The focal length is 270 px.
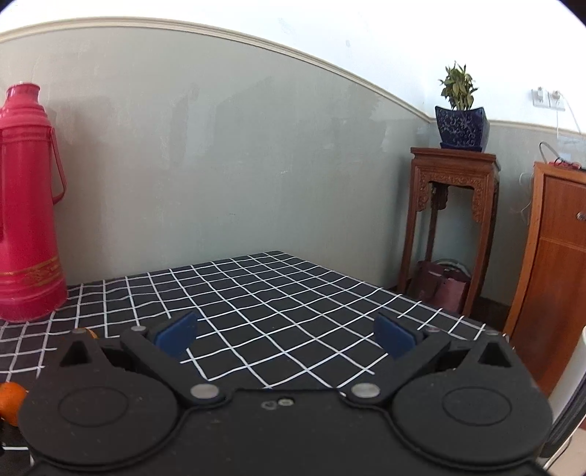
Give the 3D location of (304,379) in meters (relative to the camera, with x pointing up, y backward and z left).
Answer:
(-0.123, -0.234, -0.016)

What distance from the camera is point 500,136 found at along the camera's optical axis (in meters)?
0.83

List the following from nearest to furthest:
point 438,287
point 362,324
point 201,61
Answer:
point 362,324, point 201,61, point 438,287

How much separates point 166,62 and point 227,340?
0.53 meters

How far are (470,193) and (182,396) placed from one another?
4.157ft

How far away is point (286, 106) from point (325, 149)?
6.70 inches

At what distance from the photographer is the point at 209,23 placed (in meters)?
0.45

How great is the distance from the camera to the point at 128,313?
32.7cm

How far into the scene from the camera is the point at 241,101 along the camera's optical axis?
54.8 cm

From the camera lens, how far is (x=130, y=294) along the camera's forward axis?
384 millimetres

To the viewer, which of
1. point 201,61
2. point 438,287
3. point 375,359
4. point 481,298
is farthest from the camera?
point 481,298

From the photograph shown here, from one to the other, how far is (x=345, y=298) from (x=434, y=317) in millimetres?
141

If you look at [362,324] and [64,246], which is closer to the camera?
[362,324]

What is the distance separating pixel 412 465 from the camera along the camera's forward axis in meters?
0.03

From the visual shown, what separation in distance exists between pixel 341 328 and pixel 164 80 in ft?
1.80

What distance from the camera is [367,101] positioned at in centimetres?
80.0

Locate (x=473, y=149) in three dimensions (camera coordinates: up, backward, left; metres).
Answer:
(0.326, -0.705, -0.619)

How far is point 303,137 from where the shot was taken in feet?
2.20

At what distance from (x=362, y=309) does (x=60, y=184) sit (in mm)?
534

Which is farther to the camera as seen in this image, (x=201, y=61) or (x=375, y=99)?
(x=375, y=99)

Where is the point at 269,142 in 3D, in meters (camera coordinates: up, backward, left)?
(0.251, -0.615, 0.040)

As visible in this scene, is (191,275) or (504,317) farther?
(504,317)

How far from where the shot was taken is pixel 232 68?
0.51 meters
